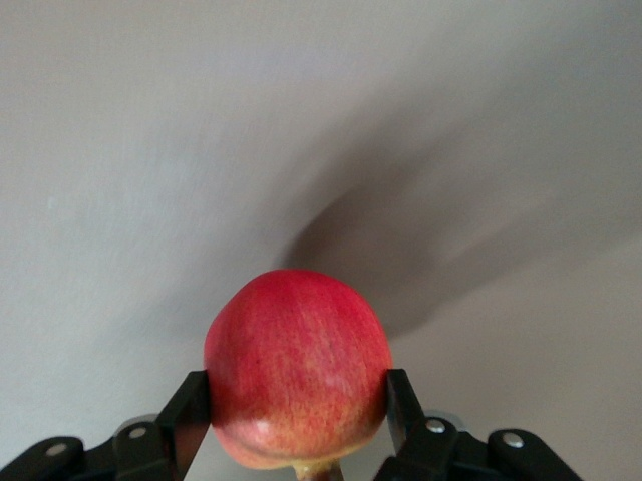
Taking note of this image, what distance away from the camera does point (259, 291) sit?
0.444 ft

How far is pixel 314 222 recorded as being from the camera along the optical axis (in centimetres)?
18.2

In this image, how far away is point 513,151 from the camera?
15.8 cm

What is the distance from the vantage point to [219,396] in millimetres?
129

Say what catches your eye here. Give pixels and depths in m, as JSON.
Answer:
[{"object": "pomegranate", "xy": [298, 364], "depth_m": 0.121}]

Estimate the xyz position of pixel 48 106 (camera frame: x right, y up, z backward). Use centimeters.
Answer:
(-12.2, 6.0, -17.0)

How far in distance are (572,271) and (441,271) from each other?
0.195 ft

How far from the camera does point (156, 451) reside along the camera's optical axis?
0.327 ft

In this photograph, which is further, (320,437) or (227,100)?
(227,100)

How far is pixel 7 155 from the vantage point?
18.3 centimetres

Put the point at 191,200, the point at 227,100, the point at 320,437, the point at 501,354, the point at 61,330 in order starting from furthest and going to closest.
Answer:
1. the point at 61,330
2. the point at 501,354
3. the point at 191,200
4. the point at 227,100
5. the point at 320,437

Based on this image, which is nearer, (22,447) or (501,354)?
(501,354)

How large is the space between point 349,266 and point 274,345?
0.076 metres

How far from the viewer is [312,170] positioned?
0.171 metres

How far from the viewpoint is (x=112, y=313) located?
0.729ft

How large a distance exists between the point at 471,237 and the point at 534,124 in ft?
0.175

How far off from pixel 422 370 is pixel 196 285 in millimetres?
132

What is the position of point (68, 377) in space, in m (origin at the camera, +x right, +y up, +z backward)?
(-0.166, -0.088, -0.251)
